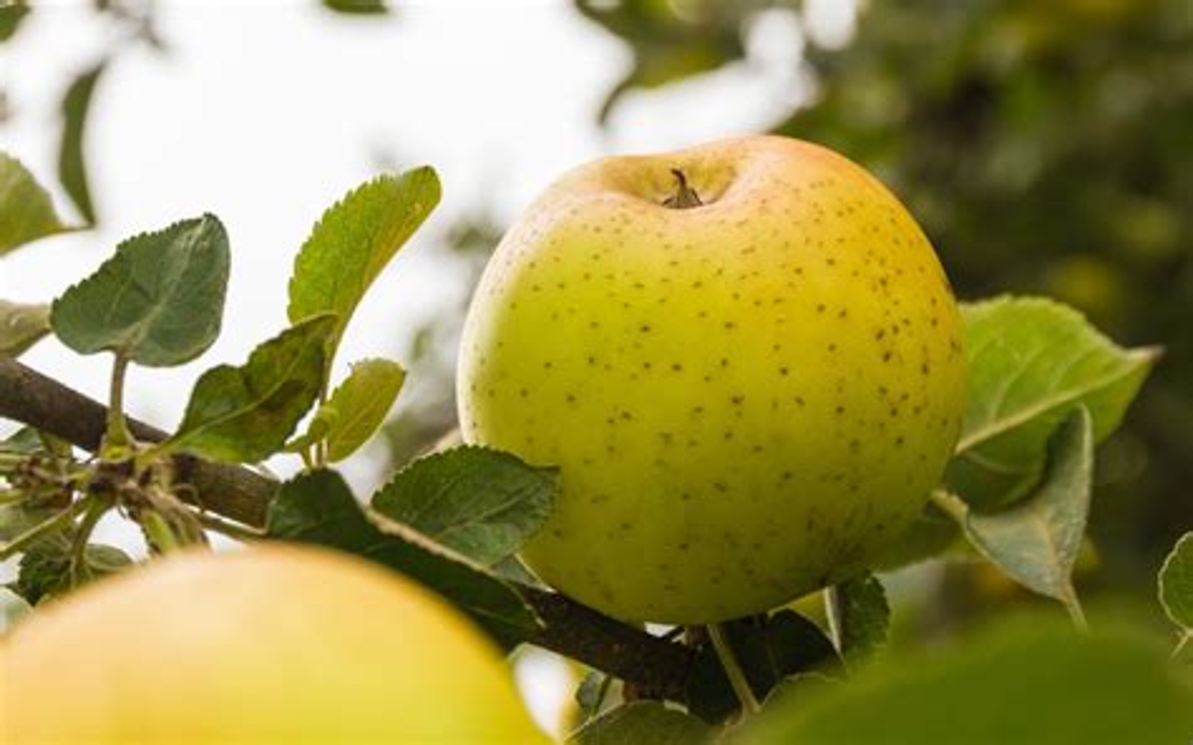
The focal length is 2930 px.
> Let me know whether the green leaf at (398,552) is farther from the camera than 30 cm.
Yes
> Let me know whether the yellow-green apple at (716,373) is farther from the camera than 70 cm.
No
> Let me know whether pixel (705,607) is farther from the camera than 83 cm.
No
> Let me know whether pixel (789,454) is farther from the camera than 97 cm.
No
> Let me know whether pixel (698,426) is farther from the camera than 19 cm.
Yes
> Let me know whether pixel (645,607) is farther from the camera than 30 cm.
Yes
